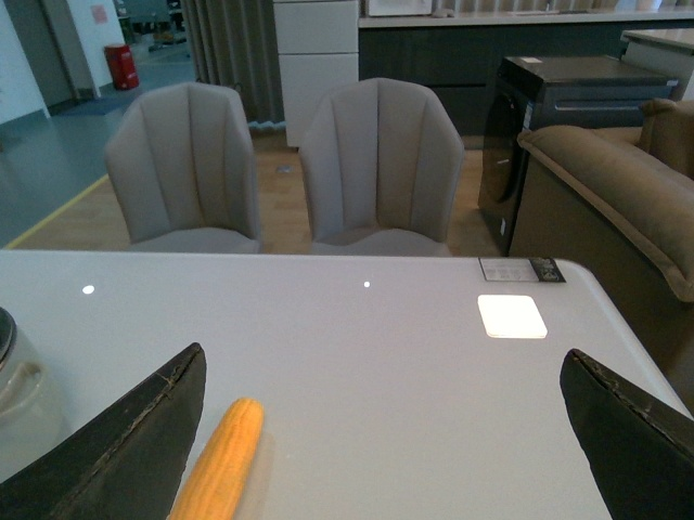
Along the tool axis, the corn near (219, 464) sits beyond the tool tip by 170mm.
For the TCP to aim directly at the corn near (219, 464), the required in-plane correction is 124mm to the left and 282mm down.
